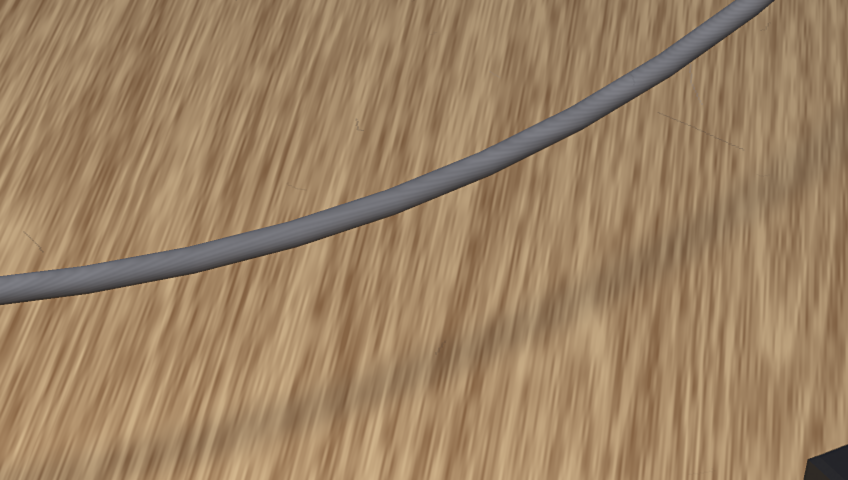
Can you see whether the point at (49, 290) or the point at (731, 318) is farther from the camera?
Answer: point at (731, 318)
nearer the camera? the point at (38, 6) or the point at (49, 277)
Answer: point at (49, 277)
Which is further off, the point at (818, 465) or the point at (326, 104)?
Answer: point at (326, 104)
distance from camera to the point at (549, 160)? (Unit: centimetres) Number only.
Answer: 89.9
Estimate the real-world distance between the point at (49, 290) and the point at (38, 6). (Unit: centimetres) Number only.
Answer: 47.0
